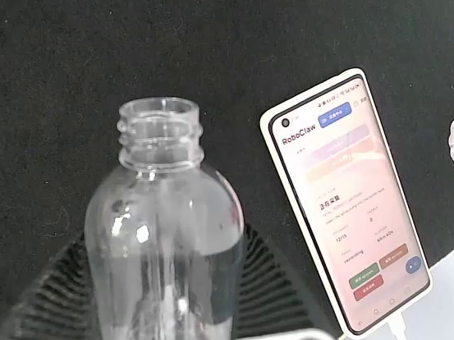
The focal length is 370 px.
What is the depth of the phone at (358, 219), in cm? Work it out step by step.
Physical size: about 15.4 cm
Endpoints: (308, 90), (395, 312)
Apparent size = sqrt((395 - 308)^2 + (312 - 90)^2) = 238 px
Depth = focal length * physical size / apparent size = 370 * 15.4 / 238 = 23.9 cm
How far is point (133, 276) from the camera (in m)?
0.10
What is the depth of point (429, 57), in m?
0.24
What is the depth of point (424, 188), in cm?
24.5
